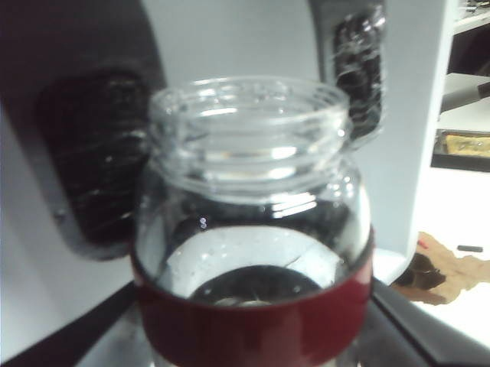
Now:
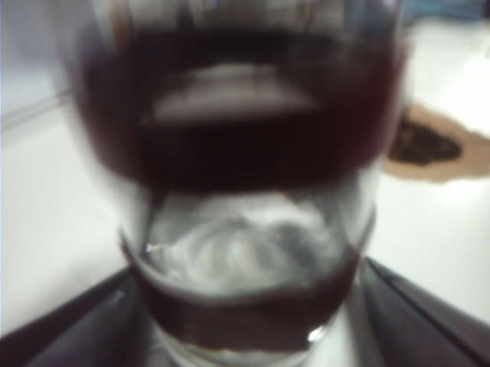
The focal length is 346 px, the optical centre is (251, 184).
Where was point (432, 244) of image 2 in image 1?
out of view
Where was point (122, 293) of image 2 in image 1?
on the gripper
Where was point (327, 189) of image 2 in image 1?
out of view
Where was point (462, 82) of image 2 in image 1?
out of view
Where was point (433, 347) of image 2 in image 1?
on the gripper
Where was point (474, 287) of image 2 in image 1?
out of view
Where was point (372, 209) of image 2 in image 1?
out of view
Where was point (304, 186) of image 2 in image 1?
out of view
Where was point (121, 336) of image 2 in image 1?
on the gripper
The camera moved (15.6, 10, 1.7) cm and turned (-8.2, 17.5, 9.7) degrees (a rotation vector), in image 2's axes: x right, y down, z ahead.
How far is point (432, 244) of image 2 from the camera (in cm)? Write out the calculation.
In image 1: out of view, so can't triangulate
Depth by eye ≈ 15.3 cm
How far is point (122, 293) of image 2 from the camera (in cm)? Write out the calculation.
In image 1: it moves with the camera, so can't triangulate
Depth by eye ≈ 8.4 cm
